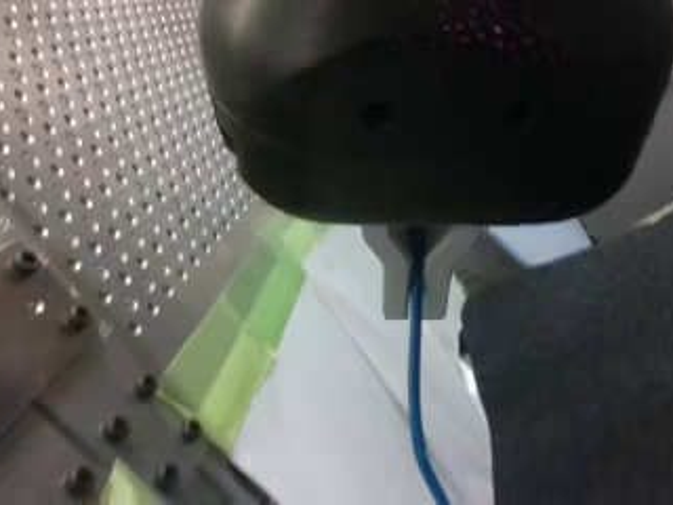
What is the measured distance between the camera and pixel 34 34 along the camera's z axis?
37.1 cm

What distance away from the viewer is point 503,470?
0.653 meters

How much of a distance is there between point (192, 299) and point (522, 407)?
1.648 feet

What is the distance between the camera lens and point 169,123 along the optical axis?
446 mm

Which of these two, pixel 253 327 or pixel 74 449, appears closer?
pixel 74 449

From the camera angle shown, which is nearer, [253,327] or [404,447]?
[253,327]

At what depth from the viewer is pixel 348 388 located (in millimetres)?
460

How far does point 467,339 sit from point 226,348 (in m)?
0.567

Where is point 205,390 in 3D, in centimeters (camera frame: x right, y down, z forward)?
(-6.6, 7.0, 32.4)

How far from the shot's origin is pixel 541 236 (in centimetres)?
106.9

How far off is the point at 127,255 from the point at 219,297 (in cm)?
6.6

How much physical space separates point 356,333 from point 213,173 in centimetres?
17.3

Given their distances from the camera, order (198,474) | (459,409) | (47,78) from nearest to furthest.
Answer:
(198,474) < (47,78) < (459,409)

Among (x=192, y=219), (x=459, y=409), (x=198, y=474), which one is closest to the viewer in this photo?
(x=198, y=474)

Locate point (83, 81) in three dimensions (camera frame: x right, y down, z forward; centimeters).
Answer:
(-14.9, -10.1, 38.9)

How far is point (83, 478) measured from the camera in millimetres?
238

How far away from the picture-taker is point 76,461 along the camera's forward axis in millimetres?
242

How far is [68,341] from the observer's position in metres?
0.266

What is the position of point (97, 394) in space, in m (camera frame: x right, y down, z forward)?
(-0.098, 0.058, 0.267)

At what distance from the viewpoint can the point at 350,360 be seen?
0.486m

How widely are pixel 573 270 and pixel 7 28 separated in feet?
2.366

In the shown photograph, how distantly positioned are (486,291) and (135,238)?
2.142 ft

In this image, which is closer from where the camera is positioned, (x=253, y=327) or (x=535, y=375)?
(x=253, y=327)
